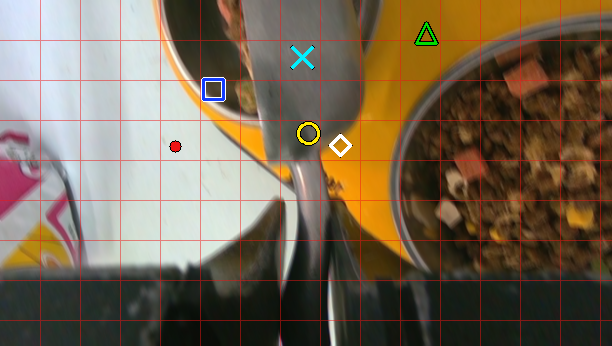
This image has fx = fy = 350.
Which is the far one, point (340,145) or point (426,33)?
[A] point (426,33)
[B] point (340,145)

[B]

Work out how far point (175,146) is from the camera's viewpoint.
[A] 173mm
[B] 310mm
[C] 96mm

[B]

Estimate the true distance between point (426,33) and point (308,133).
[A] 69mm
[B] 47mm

[A]

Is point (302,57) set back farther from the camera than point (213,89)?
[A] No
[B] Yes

[A]

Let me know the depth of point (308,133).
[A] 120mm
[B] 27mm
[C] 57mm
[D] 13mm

[A]

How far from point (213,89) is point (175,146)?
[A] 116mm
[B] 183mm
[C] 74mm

[A]

